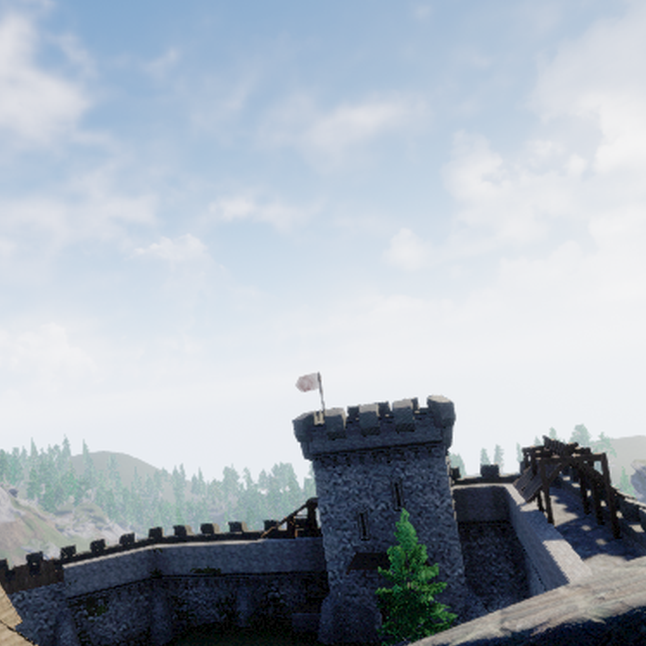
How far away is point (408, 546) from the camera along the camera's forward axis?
33.0 m

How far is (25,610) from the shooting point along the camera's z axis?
41.1 metres

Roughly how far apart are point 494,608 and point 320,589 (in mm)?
13348

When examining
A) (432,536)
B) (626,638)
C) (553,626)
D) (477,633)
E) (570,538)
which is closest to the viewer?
(626,638)

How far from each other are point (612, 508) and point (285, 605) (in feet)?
92.0

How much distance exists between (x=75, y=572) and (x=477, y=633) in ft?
170

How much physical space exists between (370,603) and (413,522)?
706 cm

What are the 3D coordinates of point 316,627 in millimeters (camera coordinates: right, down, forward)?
(-578, 24543, 42235)

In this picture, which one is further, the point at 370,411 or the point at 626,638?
the point at 370,411

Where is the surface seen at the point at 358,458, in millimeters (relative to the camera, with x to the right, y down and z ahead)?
(2478, 10681, 42206)

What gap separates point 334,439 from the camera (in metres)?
42.0

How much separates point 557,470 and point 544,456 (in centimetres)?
303

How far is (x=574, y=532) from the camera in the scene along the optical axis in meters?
31.1

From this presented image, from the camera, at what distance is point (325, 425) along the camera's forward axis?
4257 cm

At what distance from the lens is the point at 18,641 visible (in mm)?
17627

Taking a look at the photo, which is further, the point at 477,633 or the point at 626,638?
the point at 477,633

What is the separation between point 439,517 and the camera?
40.6m

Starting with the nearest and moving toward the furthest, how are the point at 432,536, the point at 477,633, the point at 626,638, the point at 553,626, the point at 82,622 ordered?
the point at 626,638
the point at 553,626
the point at 477,633
the point at 432,536
the point at 82,622

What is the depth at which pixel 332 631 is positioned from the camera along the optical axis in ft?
132

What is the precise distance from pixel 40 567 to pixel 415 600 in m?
31.5

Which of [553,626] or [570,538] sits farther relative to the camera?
[570,538]

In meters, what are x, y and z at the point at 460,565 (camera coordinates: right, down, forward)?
(9.60, 17.71, 39.96)

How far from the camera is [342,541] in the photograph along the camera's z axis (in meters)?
41.6
